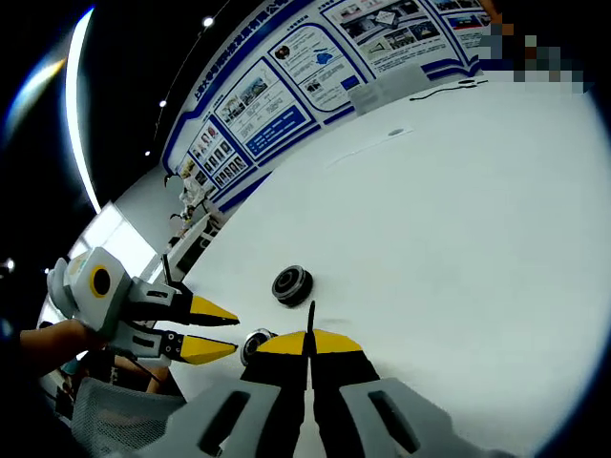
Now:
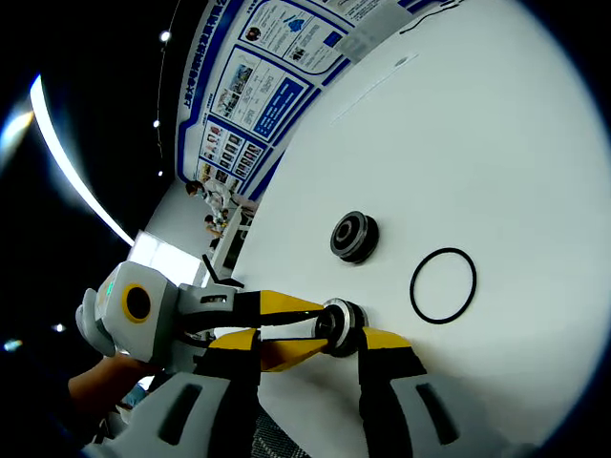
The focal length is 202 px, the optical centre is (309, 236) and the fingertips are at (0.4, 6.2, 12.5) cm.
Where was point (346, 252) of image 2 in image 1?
[282, 296]
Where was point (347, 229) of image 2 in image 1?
[287, 278]
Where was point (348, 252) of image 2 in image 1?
[284, 296]
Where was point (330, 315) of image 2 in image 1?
[257, 340]
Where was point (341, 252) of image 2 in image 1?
[278, 295]
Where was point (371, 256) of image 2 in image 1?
[302, 303]
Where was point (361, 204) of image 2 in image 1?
[305, 259]
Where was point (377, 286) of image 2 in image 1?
[299, 327]
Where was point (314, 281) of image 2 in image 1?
[252, 310]
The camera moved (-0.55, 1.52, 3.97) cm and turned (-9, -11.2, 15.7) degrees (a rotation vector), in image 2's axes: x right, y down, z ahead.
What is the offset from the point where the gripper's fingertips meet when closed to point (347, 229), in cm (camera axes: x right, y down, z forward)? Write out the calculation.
Match in image 1: (287, 278)
Lens distortion: too large to triangulate
Depth ≈ 16.9 cm
Right of the camera = (x - centre x) × depth / focal length = (347 - 309) × 16.9 / 202 = 3.2 cm
Down from the camera = (y - centre y) × depth / focal length = (229 - 236) × 16.9 / 202 = -0.6 cm
From the fingertips = (right, down, depth) - fingertips = (3.2, -0.6, 16.9) - (0.4, 6.2, 12.5) = (2.8, -6.8, 4.4) cm
If I closed now, would that point be between the fingertips? no
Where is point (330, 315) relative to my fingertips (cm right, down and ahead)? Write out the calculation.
Match in image 1: (257, 340)
Lens distortion: too large to triangulate
Depth ≈ 13.2 cm
Right of the camera ≈ 1.5 cm
Down from the camera ≈ 5.5 cm
From the fingertips = (right, down, depth) - fingertips = (1.5, 5.5, 13.2) - (0.4, 6.2, 12.5) = (1.1, -0.7, 0.7) cm
If I closed now, would that point be between the fingertips? maybe
